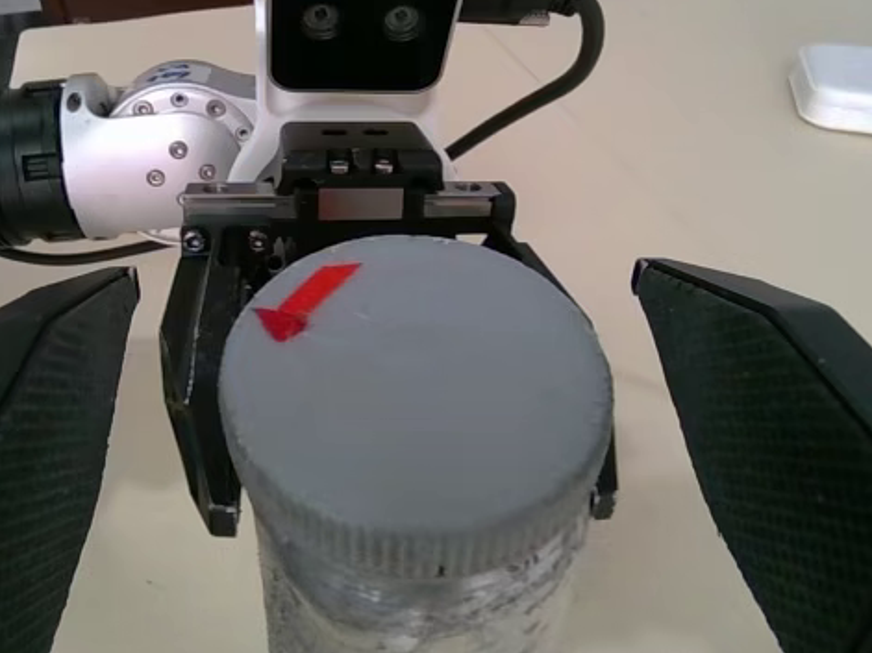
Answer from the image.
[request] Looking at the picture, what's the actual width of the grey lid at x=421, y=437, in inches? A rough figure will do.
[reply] roughly 2 inches
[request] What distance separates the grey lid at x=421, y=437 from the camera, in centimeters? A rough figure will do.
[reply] Approximately 8 centimeters.
